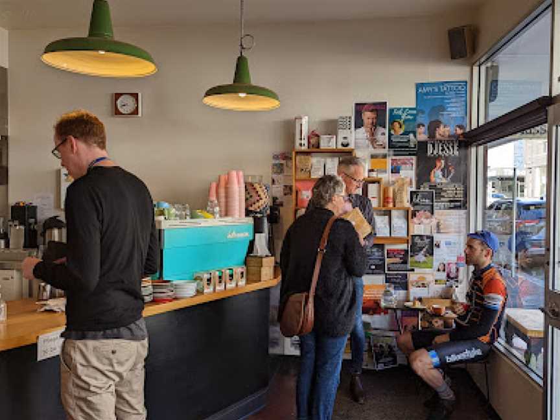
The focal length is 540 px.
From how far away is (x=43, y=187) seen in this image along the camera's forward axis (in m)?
5.79

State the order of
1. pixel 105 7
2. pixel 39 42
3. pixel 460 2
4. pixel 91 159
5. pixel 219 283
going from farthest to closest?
pixel 39 42
pixel 460 2
pixel 219 283
pixel 105 7
pixel 91 159

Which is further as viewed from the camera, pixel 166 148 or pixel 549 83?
pixel 166 148

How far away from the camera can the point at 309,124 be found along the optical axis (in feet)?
17.7

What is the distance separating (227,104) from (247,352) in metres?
1.96

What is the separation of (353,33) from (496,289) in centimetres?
297

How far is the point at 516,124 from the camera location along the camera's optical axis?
3.69 metres

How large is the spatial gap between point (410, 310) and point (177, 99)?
3178 millimetres

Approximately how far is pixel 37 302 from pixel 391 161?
135 inches

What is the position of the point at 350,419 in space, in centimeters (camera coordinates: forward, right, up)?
(393, 52, -154)

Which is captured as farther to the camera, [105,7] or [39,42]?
[39,42]

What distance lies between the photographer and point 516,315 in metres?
3.93

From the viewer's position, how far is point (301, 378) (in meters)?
3.30

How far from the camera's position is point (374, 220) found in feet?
15.7

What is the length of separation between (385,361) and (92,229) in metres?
3.67

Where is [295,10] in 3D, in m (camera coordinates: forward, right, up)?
(5.04, 0.15, 1.88)

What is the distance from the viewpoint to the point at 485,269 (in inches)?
145

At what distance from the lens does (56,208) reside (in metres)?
5.77

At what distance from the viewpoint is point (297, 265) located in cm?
320

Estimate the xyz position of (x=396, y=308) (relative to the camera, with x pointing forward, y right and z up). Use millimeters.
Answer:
(4758, 1040, -873)

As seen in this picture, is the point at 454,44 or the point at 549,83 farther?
the point at 454,44

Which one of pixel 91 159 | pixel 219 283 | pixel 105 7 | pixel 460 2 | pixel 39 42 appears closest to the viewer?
pixel 91 159

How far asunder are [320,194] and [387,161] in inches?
87.3
